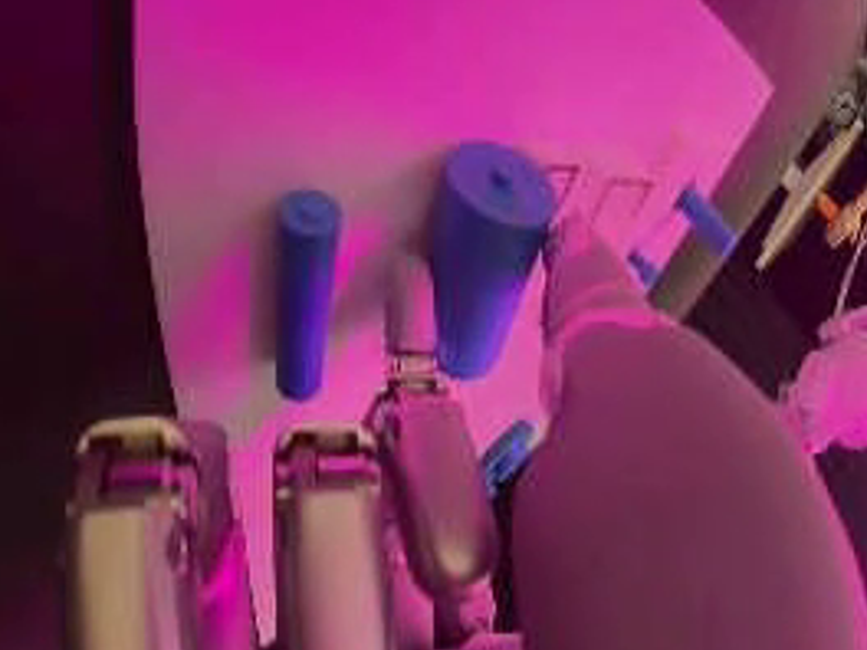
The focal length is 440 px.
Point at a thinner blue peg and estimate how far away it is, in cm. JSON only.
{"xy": [307, 283], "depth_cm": 9.4}
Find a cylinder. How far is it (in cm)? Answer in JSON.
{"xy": [487, 251], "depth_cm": 12.0}
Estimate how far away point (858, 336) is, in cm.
37.3
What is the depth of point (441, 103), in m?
0.11
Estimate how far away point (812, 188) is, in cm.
134.0
